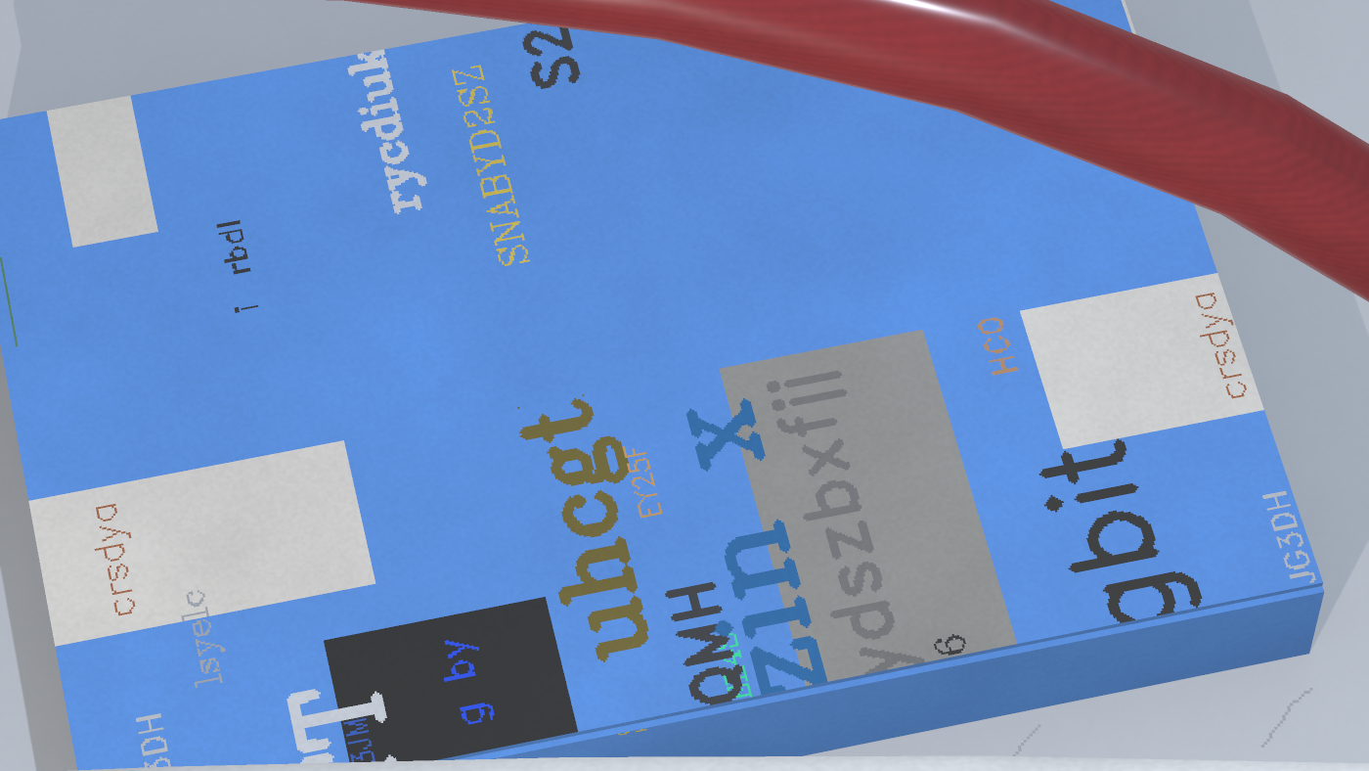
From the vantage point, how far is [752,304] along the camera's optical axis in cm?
71.2

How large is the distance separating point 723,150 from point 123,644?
0.395 feet

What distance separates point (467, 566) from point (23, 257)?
0.280 ft

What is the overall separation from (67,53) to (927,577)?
0.170 meters

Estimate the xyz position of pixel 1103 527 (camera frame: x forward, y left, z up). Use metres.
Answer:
(0.692, -0.060, -0.020)

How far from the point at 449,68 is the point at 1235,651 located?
149 mm

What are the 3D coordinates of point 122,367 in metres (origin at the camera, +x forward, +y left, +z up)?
(0.706, 0.082, 0.003)

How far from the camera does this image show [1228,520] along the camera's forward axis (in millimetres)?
693

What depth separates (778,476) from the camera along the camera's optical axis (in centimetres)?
69.7

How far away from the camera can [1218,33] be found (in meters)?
0.763

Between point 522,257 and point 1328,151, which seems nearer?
point 1328,151

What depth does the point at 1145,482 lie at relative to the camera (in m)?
0.696

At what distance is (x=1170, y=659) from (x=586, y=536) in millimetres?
86

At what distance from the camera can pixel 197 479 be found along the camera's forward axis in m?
0.696

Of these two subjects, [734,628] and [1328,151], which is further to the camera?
[734,628]

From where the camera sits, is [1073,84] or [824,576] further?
[824,576]

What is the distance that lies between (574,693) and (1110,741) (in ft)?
0.262

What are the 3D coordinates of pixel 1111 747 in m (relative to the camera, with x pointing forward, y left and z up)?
(0.696, -0.062, -0.052)

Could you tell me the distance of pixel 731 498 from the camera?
0.695 m

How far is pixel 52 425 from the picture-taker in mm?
701

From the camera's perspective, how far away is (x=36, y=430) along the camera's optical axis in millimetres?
700
